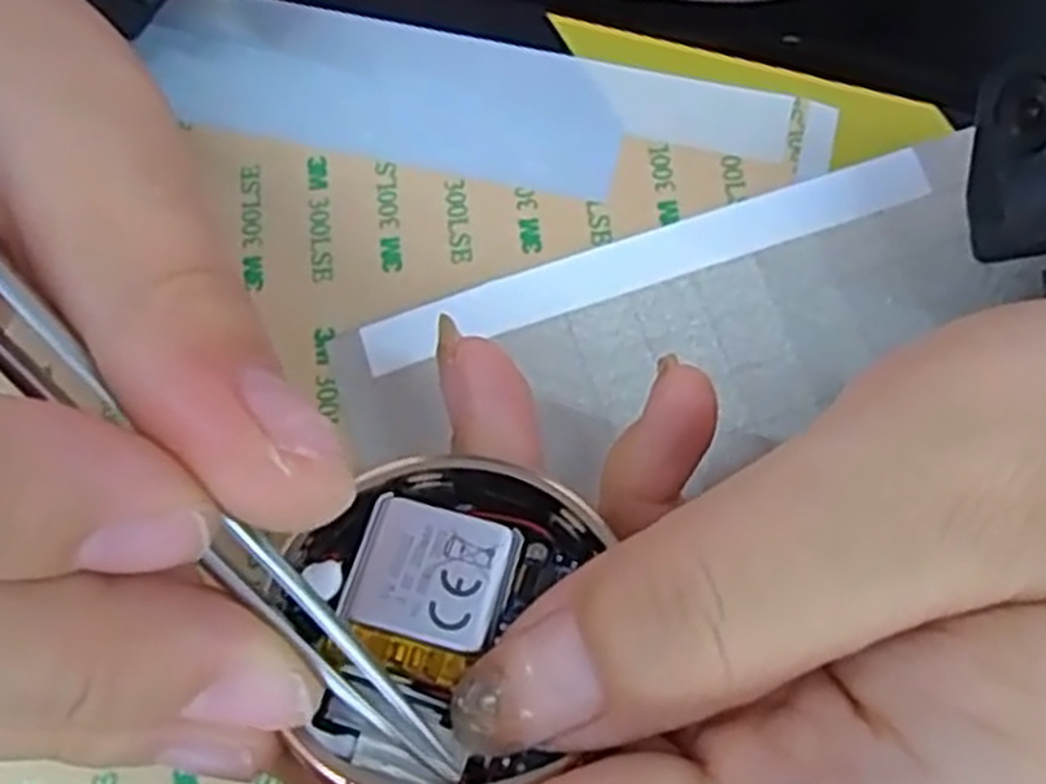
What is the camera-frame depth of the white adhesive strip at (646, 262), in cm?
18.0
